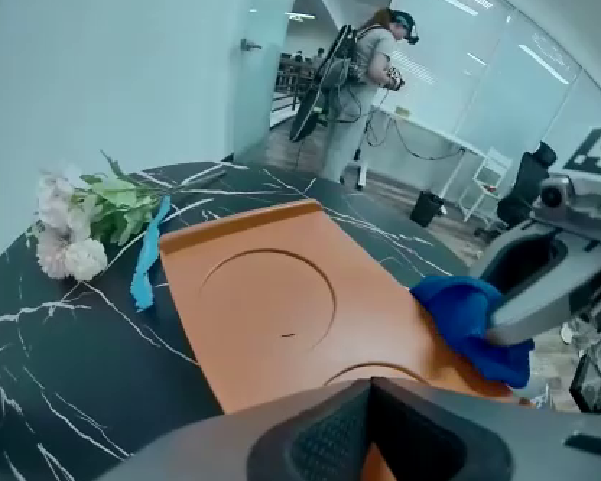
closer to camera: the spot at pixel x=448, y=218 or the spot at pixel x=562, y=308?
The spot at pixel x=562, y=308.
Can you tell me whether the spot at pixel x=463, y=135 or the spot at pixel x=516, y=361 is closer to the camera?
The spot at pixel x=516, y=361.
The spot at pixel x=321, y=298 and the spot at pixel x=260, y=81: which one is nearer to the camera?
The spot at pixel x=321, y=298.
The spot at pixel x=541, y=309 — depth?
Approximately 0.066 m.
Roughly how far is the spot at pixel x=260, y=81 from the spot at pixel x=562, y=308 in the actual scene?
Approximately 2.432 m.
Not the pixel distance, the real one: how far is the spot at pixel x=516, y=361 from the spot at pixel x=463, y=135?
Approximately 2.764 m.
